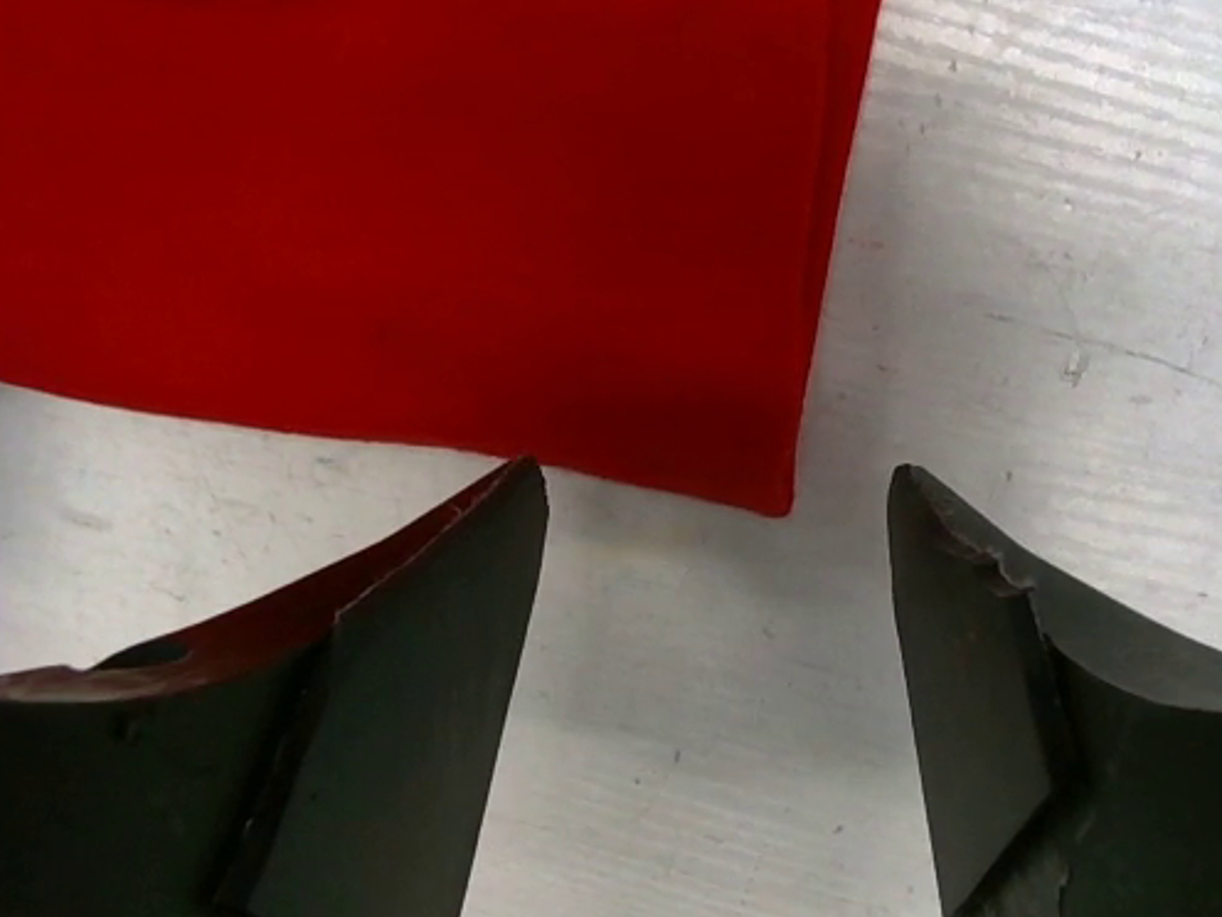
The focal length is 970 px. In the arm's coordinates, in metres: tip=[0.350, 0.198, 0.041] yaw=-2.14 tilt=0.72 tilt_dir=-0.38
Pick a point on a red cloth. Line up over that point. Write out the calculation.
Red cloth: pixel (412, 107)
Spot straight below the gripper: (741, 450)
Gap right in the picture: about -0.056 m
Gap up in the picture: about 0.059 m
Picture right, in the arm's axes = (cos(yaw), sin(yaw)) = (cos(-2.14), sin(-2.14)) = (-0.539, -0.842)
Picture up, in the arm's axes = (-sin(yaw), cos(yaw)) = (0.842, -0.539)
Move = gap right * picture right + gap up * picture up = -0.056 * (-0.539, -0.842) + 0.059 * (0.842, -0.539) = (0.080, 0.015) m
Target = tip + move = (0.350, 0.198) + (0.080, 0.015) = (0.430, 0.213) m
Length of the move = sqrt(0.080^2 + 0.015^2) = 0.081 m
Lined up already (within 0.02 m)? 0.081 >= 0.02, so no
